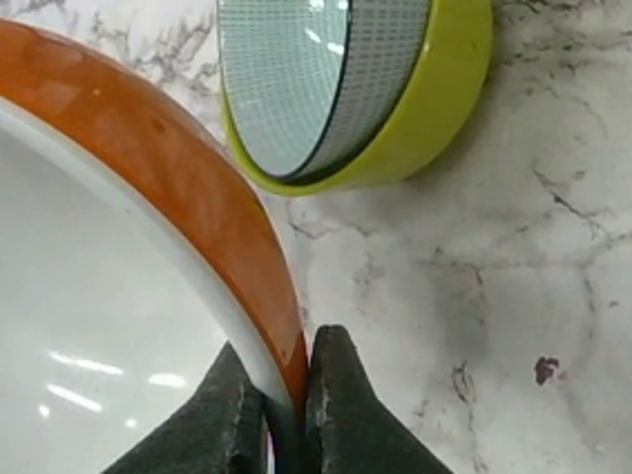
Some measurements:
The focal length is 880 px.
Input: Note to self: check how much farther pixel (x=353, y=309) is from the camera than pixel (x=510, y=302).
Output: 57 mm
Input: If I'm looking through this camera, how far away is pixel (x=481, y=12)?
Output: 279 mm
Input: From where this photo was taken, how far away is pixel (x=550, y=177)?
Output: 276 mm
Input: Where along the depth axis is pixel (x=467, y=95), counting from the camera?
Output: 282 mm
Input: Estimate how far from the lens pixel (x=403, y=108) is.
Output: 259 mm
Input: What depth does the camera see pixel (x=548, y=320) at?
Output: 269 mm
